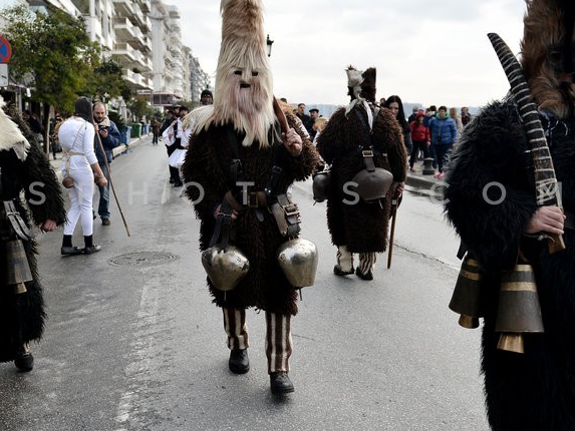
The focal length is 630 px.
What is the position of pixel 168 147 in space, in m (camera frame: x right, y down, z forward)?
(-2.84, -1.61, 14.85)

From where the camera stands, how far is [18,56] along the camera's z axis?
800 inches

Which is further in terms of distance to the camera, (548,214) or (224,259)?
(224,259)

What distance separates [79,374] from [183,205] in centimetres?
891

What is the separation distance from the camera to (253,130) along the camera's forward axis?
3914 mm

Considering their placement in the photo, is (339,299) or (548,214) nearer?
(548,214)

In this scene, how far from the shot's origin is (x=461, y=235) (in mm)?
2808

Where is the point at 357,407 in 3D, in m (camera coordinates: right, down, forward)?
(0.41, 1.13, 3.83)

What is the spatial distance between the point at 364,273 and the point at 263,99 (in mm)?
3347

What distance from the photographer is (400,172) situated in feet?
22.7

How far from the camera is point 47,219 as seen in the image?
4.42m

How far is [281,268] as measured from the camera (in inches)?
154

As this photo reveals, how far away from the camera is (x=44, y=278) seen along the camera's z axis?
275 inches

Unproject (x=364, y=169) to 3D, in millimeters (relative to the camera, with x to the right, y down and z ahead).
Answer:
(783, -471, 6545)

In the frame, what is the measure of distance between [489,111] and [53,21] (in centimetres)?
2130

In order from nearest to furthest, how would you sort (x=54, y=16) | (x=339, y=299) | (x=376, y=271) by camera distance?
(x=339, y=299) → (x=376, y=271) → (x=54, y=16)

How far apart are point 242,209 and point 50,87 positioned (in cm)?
1876

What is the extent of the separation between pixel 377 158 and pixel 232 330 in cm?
302

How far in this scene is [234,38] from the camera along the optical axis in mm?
3908

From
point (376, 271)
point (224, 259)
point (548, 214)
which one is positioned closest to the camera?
point (548, 214)

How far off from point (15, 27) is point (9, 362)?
1935 centimetres

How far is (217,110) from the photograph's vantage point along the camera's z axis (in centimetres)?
399

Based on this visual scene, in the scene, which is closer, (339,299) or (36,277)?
(36,277)
